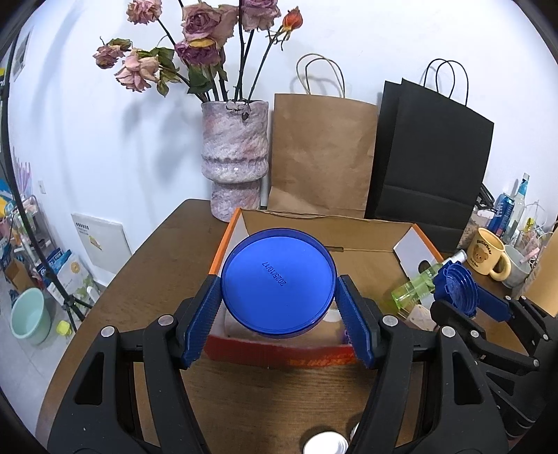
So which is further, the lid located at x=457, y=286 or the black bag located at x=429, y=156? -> The black bag
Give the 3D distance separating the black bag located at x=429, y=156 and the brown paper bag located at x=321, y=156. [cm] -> 20.9 cm
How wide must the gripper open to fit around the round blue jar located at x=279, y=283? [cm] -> 6.2 cm
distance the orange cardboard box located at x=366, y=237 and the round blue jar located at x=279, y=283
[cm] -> 29.8 cm
